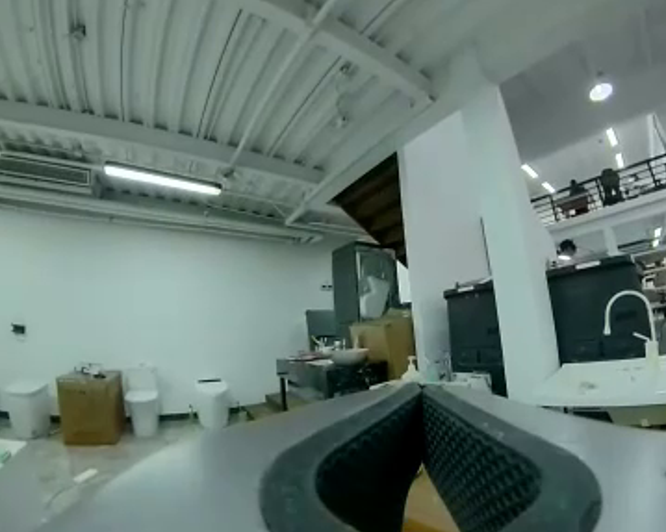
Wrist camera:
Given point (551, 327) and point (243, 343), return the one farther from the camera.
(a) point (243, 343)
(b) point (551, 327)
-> a
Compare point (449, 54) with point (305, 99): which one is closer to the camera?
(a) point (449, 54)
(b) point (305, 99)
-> a
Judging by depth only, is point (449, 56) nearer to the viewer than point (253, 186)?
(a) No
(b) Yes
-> b
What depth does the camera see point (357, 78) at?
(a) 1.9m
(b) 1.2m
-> a
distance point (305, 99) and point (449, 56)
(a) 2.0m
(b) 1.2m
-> b
